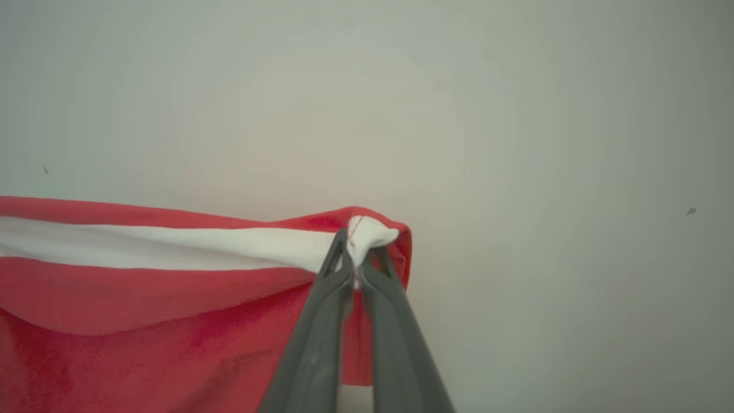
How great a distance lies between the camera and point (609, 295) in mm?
236

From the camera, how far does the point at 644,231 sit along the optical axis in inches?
8.28

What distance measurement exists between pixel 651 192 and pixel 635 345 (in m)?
0.15

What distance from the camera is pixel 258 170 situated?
0.25 meters

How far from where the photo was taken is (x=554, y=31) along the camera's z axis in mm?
172

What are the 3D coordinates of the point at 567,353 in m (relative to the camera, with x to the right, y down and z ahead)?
(0.197, 0.123, 0.268)

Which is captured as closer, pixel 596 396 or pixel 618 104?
pixel 618 104

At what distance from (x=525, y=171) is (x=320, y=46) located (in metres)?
0.18

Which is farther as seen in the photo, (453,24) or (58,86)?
(58,86)

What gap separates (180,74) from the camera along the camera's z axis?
0.24m

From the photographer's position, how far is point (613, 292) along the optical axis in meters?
0.23

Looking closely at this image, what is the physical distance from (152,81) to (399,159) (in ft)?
0.78

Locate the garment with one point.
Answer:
(143, 327)

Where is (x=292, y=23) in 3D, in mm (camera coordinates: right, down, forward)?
(-52, -145, 195)

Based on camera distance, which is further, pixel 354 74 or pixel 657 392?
pixel 657 392

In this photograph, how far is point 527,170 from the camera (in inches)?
8.18

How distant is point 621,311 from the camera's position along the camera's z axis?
240 mm
